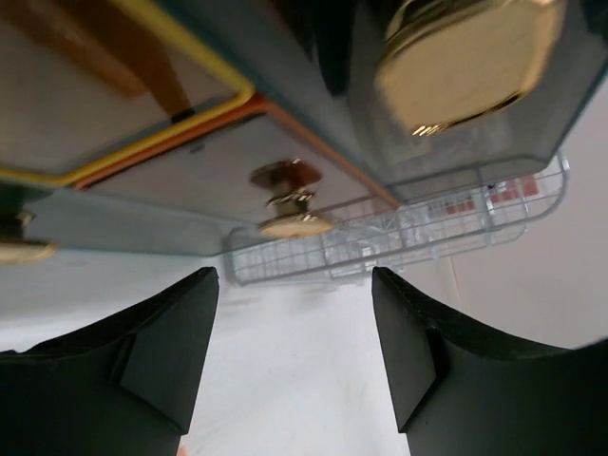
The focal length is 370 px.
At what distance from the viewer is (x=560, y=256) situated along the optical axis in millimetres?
688

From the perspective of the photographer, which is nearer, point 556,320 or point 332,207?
point 332,207

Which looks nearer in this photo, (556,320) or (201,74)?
(201,74)

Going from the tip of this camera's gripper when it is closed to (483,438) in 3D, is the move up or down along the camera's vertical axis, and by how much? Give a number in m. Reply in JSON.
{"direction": "down", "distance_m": 0.018}

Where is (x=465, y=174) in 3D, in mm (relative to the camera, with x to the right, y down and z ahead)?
(78, -29, 183)

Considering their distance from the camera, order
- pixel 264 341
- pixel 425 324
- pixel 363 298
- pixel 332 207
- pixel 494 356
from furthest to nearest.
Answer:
1. pixel 363 298
2. pixel 264 341
3. pixel 332 207
4. pixel 425 324
5. pixel 494 356

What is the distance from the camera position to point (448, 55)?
0.184ft

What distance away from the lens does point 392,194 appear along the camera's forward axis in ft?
0.647

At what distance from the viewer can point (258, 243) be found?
274 millimetres

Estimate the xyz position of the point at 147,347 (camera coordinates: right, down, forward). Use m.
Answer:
(-0.037, 0.026, 0.085)

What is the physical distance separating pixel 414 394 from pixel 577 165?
0.780 m

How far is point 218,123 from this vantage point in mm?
91

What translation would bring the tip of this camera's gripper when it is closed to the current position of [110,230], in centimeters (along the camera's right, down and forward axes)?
(-8.4, -1.8, 2.1)

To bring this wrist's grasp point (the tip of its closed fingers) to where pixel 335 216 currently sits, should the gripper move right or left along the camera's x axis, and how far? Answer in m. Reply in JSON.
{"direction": "right", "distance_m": 0.023}

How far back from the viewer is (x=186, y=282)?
12.2 cm

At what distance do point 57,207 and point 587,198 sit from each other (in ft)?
2.675

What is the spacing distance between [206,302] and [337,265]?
0.153 m

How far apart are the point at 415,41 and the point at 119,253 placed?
0.215m

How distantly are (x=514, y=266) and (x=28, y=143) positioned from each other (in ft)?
2.600

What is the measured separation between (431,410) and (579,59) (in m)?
0.093

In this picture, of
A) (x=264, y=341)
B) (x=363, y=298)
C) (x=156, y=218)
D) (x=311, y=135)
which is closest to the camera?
(x=311, y=135)

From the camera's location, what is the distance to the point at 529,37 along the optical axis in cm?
5.6

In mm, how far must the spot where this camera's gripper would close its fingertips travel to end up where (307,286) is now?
303

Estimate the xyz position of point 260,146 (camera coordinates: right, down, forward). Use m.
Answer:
(-0.014, -0.026, 0.109)

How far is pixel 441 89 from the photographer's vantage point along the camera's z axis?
6.5 cm

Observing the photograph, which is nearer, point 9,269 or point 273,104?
point 273,104

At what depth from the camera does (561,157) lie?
8.60 inches
